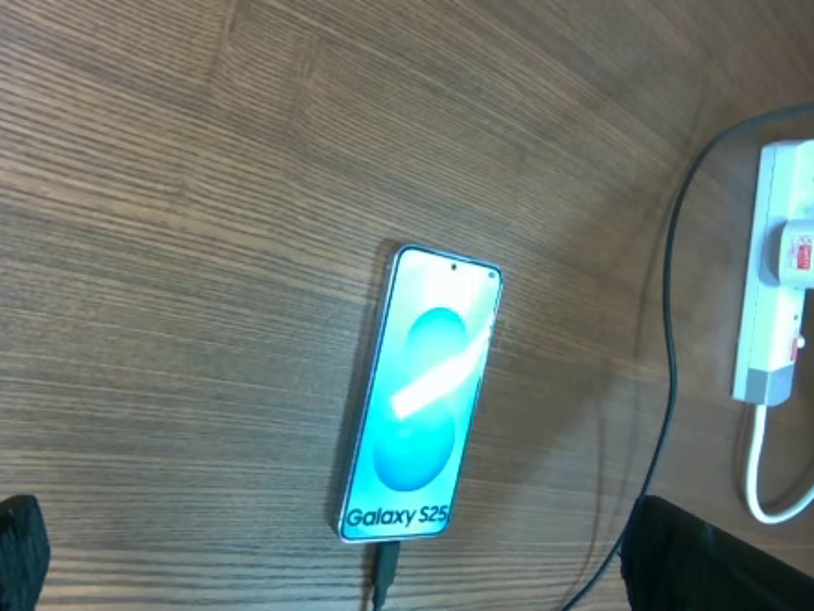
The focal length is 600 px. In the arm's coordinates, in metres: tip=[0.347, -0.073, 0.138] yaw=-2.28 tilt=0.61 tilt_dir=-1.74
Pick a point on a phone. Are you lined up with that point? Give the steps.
Phone: pixel (441, 302)
Where the gripper would land if it went straight down: (129, 347)
Error right in the picture ≈ 0.145 m
Error up in the picture ≈ 0.009 m
Picture right, in the arm's axes = (cos(yaw), sin(yaw)) = (cos(-2.28), sin(-2.28)) = (-0.651, -0.759)
Picture up, in the arm's axes = (-sin(yaw), cos(yaw)) = (0.759, -0.651)
Move = error right * picture right + error up * picture up = 0.145 * (-0.651, -0.759) + 0.009 * (0.759, -0.651) = (-0.088, -0.116) m
Target = tip + move = (0.347, -0.073) + (-0.088, -0.116) = (0.259, -0.189) m
Length of the move = sqrt((-0.088)^2 + (-0.116)^2) = 0.146 m
Lined up (within 0.02 m)? 0.146 >= 0.02, so no
